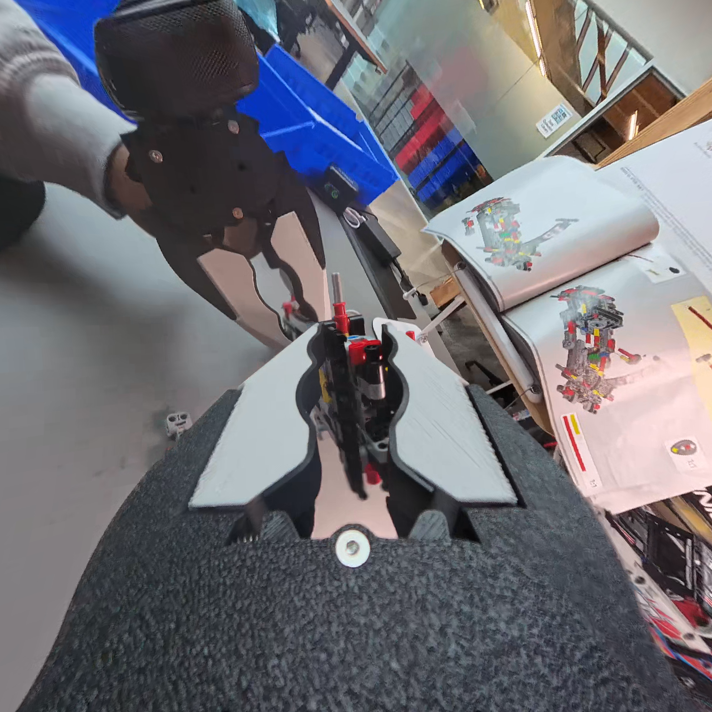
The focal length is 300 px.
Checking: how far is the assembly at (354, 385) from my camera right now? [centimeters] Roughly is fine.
~14 centimeters
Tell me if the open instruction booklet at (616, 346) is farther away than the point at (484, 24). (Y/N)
N
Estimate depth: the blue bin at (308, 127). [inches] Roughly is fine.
~19 inches
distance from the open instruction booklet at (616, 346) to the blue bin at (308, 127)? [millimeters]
~528 millimeters
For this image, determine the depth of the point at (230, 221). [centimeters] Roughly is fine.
~17 centimeters
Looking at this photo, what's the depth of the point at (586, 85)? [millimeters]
~3226 millimeters
